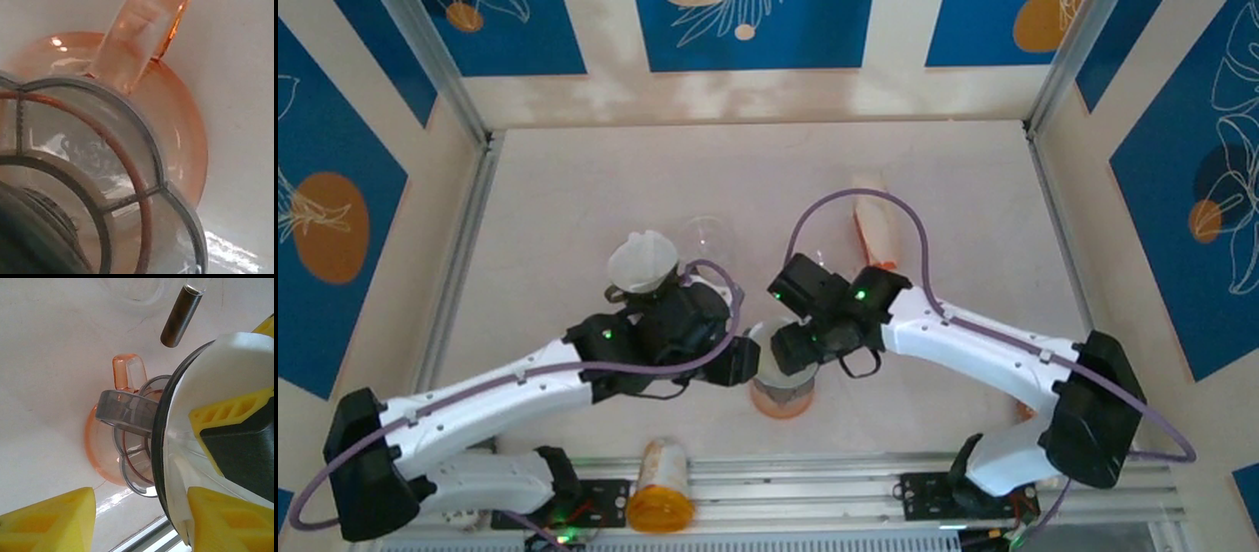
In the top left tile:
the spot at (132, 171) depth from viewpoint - 122 millimeters.
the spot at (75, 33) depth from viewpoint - 202 millimeters.
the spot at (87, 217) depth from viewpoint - 125 millimeters.
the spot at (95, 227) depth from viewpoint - 124 millimeters.
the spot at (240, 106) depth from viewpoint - 200 millimeters.
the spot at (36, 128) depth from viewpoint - 122 millimeters.
